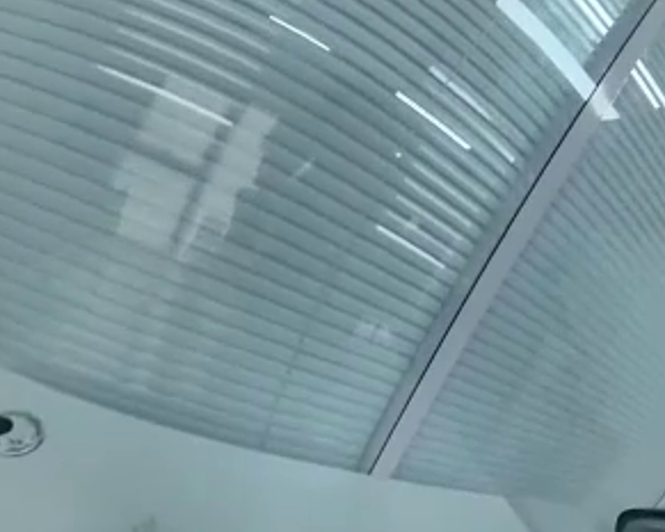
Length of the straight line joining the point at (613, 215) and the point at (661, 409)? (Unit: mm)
Roughly 554 millimetres in a straight line.
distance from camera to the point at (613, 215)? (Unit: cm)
Estimated at 43.4 centimetres.
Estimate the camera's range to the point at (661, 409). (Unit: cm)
The depth is 52.1 centimetres.
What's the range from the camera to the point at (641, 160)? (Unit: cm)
42.2 centimetres from the camera.
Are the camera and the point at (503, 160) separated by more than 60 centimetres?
no
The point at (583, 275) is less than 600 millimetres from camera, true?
yes
